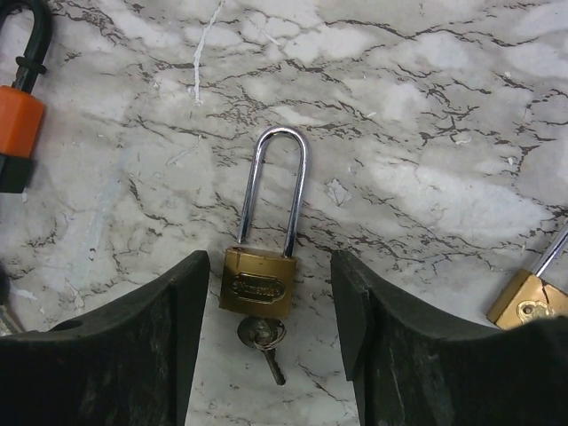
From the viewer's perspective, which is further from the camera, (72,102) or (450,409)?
(72,102)

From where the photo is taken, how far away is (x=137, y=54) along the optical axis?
0.491 feet

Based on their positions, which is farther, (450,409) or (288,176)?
(288,176)

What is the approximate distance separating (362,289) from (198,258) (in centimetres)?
6.6

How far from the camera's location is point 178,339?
0.103 metres

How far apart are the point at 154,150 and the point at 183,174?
1.6 centimetres

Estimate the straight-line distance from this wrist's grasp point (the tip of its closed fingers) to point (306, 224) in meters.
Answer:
0.021

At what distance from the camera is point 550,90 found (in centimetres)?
14.1

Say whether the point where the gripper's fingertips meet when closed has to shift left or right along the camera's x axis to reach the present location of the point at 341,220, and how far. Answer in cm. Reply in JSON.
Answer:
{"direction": "right", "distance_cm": 3.1}

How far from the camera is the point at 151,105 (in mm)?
151

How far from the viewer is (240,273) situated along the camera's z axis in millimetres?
144

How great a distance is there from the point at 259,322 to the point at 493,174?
0.385 feet

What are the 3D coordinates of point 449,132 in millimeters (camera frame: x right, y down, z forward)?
(68, -34, 145)

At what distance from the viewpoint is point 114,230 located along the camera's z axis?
0.157m

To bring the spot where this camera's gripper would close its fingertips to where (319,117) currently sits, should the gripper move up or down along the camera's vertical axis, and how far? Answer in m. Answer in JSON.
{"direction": "up", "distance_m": 0.059}

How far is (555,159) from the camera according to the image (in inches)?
5.63

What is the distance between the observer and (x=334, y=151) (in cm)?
14.8

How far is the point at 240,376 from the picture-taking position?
0.160 meters

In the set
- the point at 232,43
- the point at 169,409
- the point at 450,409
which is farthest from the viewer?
the point at 232,43

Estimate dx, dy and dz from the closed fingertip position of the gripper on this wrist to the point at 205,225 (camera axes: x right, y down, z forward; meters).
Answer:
(-0.029, -0.013, 0.005)

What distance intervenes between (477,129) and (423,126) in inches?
0.86

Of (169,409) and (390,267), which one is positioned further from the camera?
(390,267)

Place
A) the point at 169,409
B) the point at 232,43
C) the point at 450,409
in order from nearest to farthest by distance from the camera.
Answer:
the point at 450,409, the point at 169,409, the point at 232,43

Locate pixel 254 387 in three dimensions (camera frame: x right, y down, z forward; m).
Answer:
(-0.014, 0.080, 0.160)

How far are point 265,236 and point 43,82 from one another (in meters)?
0.120

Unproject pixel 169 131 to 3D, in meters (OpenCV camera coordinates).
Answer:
(-0.050, -0.036, 0.152)

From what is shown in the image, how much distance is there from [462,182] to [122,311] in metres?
0.135
